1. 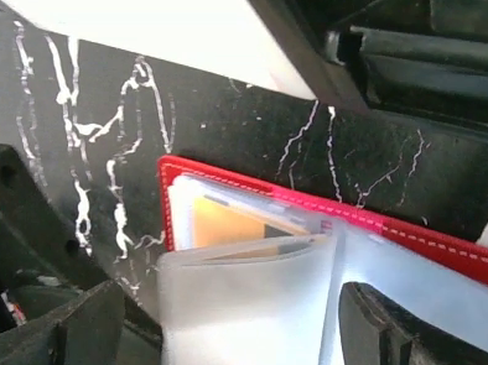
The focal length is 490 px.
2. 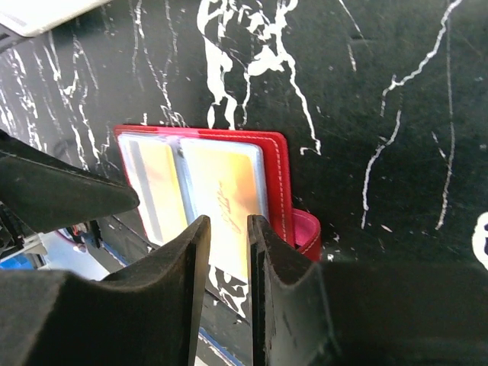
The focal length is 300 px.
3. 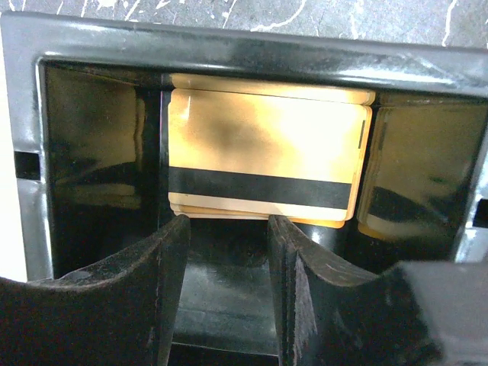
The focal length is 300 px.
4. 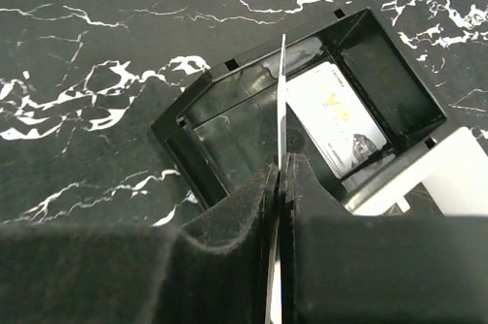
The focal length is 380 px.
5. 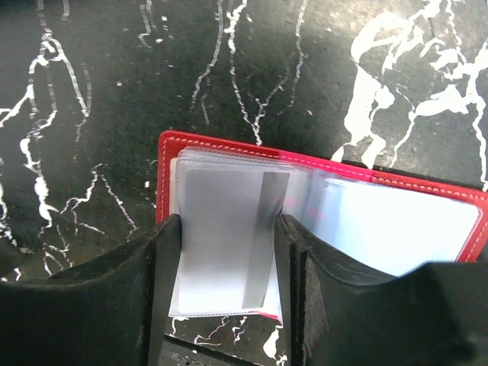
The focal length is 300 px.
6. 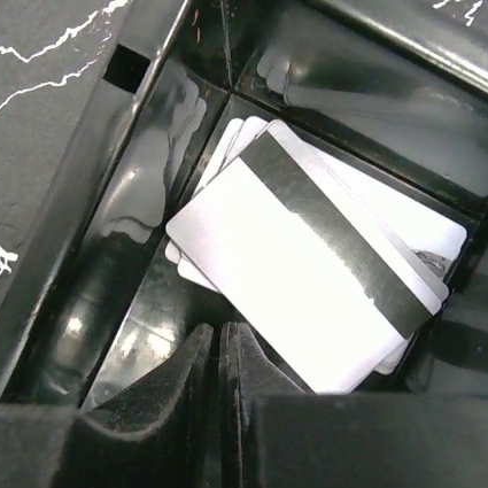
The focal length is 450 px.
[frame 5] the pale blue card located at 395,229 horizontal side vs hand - Right.
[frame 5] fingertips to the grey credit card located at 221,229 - 6 millimeters.
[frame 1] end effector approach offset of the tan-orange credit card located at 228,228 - 37 millimeters.
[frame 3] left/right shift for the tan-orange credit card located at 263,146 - Right 17 millimeters.
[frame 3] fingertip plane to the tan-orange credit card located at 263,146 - 14 millimeters.
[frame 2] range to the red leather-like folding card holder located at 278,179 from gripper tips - 32 millimeters.
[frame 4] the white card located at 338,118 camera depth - 329 millimeters.
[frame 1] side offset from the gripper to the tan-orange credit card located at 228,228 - Left 2 millimeters.
